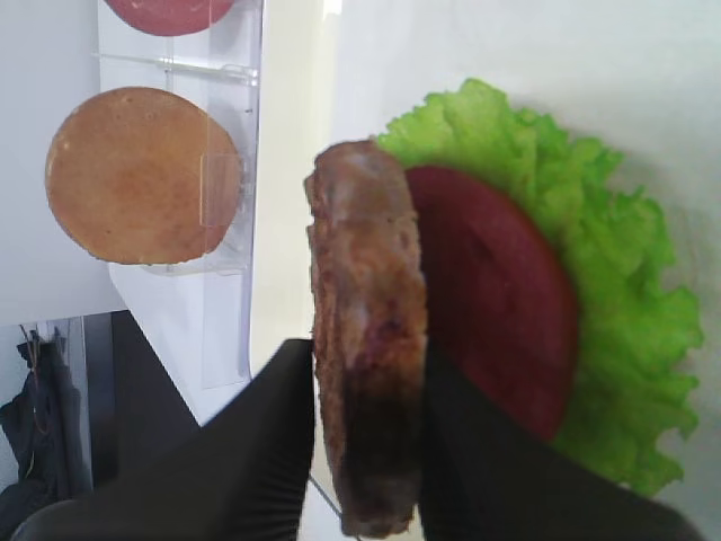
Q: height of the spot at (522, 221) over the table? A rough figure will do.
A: 27mm.
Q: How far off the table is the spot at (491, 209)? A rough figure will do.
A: 30mm.
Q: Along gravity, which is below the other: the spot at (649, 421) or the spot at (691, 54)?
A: The spot at (691, 54).
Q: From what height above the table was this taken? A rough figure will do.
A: 126mm.
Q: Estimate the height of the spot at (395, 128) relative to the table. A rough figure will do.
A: 24mm.
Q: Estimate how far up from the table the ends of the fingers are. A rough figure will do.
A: 61mm.
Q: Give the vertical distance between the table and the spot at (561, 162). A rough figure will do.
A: 24mm.
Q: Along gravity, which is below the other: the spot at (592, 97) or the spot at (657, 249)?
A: The spot at (592, 97).
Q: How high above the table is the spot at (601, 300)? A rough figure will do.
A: 23mm.
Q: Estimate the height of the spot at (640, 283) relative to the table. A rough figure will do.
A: 23mm.
